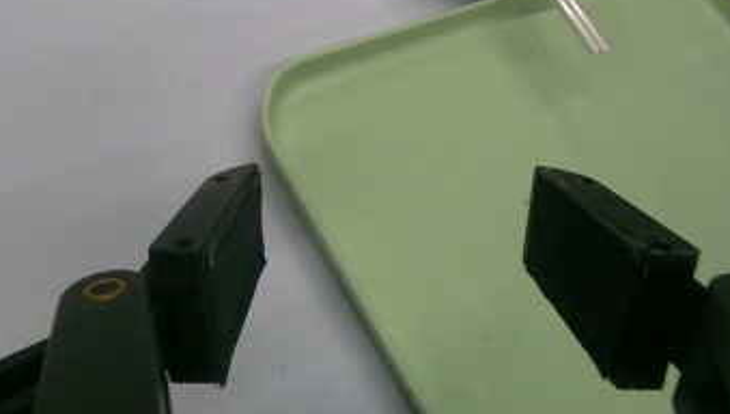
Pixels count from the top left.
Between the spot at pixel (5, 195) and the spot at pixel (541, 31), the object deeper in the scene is the spot at pixel (541, 31).
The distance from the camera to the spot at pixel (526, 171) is 235 mm.
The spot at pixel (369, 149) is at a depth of 208 mm.
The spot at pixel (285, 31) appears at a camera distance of 220 mm.
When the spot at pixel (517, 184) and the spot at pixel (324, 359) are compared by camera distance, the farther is the spot at pixel (517, 184).
